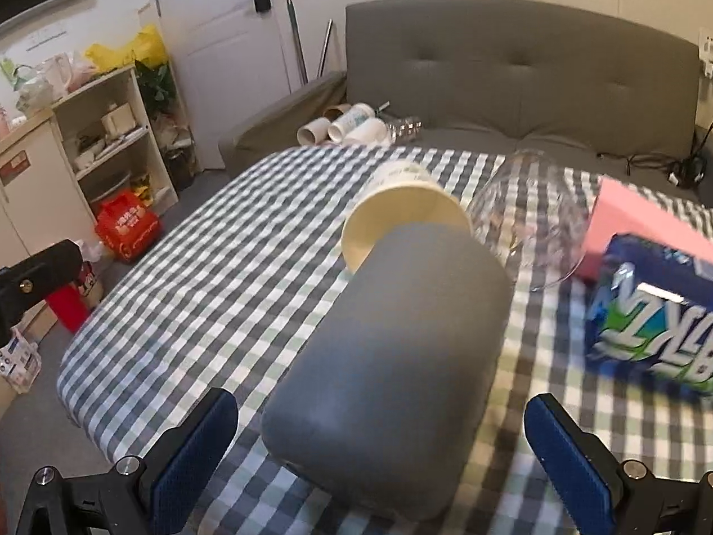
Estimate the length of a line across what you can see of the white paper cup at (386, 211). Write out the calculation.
Actual size ≈ 5.6 cm
Endpoints: (343, 226), (446, 191)
Apparent size = √((446 - 343)² + (226 - 191)²) = 109 px
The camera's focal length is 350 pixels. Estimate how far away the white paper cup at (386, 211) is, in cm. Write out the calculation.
Depth = focal length × actual size / apparent size = 350 × 5.6 / 109 = 18.0 cm
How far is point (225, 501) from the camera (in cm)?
12.5
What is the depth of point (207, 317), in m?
0.212
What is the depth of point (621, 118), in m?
0.733
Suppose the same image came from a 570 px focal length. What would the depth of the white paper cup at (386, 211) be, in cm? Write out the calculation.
Depth = focal length × actual size / apparent size = 570 × 5.6 / 109 = 29.3 cm
